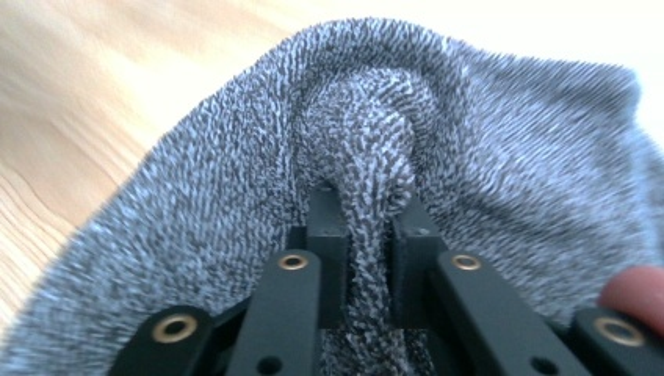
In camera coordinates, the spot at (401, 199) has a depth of 8.7cm.
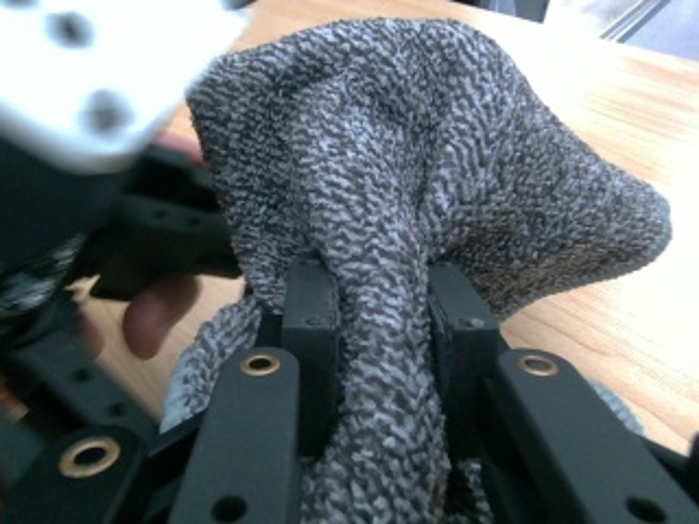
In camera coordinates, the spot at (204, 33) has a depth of 7.8cm.
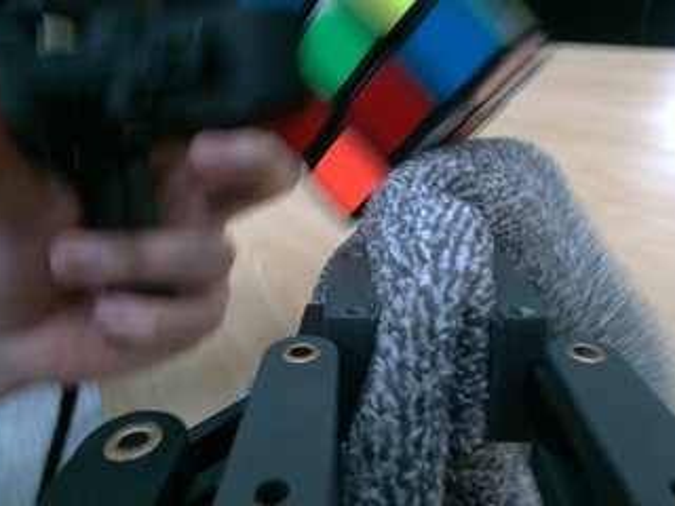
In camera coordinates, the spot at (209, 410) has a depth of 24.8cm.
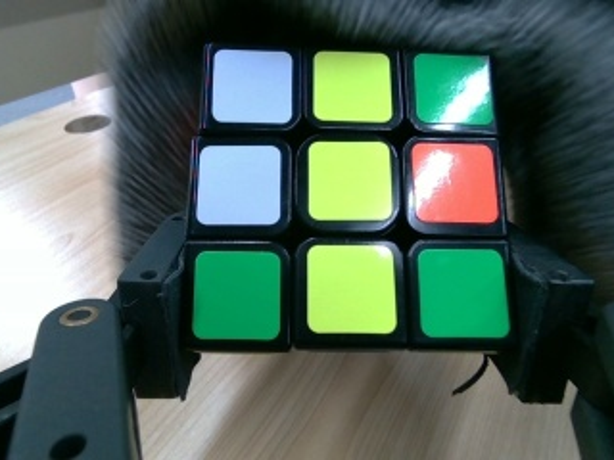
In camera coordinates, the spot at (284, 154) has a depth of 8.5cm.
